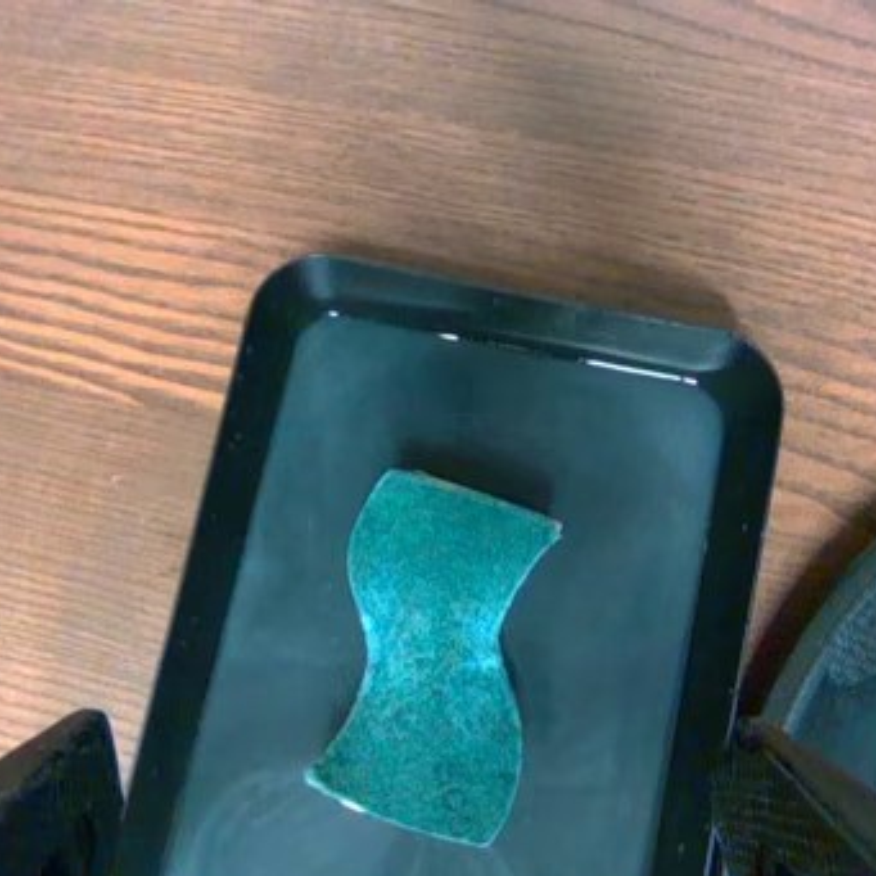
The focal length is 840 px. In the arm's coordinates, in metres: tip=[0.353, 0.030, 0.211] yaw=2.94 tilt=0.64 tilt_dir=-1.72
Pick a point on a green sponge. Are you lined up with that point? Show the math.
Green sponge: pixel (438, 653)
Where the gripper would land, going straight down: (434, 667)
Offset right in the picture ~ 0.001 m
Offset up in the picture ~ 0.004 m
Picture right, in the arm's axes = (cos(yaw), sin(yaw)) = (cos(2.94), sin(2.94)) = (-0.980, 0.200)
Picture up, in the arm's axes = (-sin(yaw), cos(yaw)) = (-0.200, -0.980)
Move = offset right * picture right + offset up * picture up = 0.001 * (-0.980, 0.200) + 0.004 * (-0.200, -0.980) = (-0.002, -0.004) m
Target = tip + move = (0.353, 0.030) + (-0.002, -0.004) = (0.351, 0.026) m
Distance to move = sqrt((-0.002)**2 + (-0.004)**2) = 0.004 m
Lined up (within 0.02 m)? 0.004 < 0.02, so yes
